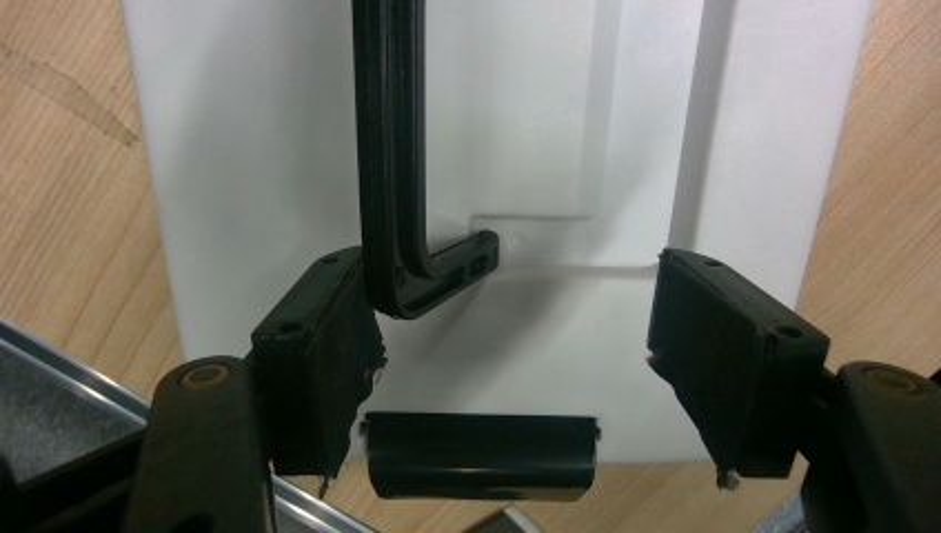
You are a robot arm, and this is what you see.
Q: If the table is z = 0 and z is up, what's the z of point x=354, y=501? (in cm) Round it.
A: approx. 0 cm
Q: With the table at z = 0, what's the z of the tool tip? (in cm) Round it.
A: approx. 4 cm
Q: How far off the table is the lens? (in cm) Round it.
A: approx. 15 cm
